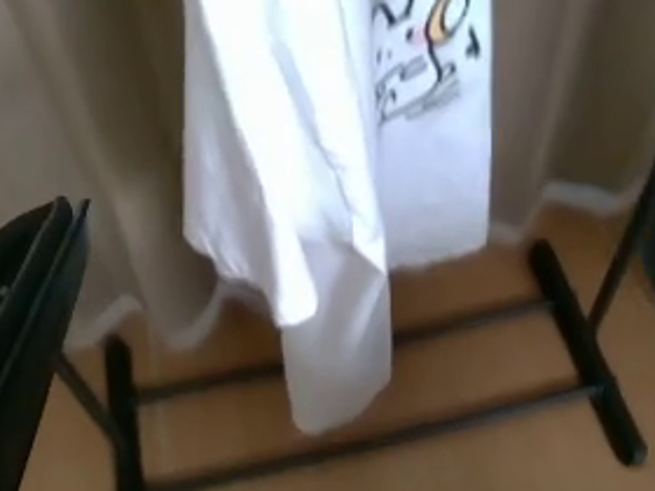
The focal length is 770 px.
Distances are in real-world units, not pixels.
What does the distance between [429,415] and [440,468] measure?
87 mm

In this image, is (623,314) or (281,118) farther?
(623,314)

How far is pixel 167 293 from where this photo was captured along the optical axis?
1.22 meters

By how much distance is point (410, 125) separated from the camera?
0.75 meters

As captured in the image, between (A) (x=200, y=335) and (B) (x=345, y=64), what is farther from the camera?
(A) (x=200, y=335)

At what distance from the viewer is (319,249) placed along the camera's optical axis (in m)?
0.48

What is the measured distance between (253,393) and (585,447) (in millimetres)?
524

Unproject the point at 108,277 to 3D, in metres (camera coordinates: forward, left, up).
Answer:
(1.245, 0.357, -0.051)

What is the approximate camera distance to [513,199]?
1.31 metres

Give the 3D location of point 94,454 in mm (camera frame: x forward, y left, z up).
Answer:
(1218, 373, -336)

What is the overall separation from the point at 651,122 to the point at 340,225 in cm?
92.8

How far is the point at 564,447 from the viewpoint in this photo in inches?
45.97

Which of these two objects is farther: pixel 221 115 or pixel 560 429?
pixel 560 429

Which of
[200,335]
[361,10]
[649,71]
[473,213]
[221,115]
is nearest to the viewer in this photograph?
[221,115]

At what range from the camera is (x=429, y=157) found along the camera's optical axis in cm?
81.2

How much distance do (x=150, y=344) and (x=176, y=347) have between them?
1.94 inches

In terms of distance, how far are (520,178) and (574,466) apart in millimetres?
456

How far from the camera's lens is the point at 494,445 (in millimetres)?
1179

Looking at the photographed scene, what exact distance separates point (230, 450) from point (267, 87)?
0.93 metres

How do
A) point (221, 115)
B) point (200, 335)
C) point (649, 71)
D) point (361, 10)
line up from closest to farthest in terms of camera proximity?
1. point (221, 115)
2. point (361, 10)
3. point (649, 71)
4. point (200, 335)

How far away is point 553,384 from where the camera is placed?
1.22 meters

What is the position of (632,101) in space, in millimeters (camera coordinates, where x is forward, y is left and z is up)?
(1199, -474, 224)

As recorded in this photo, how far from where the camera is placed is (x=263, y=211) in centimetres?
41.1
